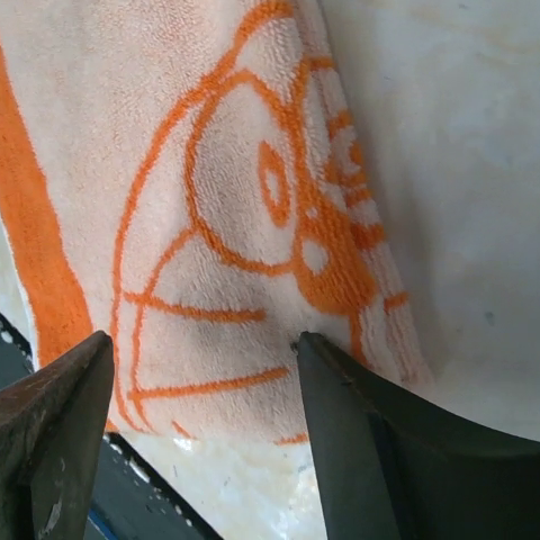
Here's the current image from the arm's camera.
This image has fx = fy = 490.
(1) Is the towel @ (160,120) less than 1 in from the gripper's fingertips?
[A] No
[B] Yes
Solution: A
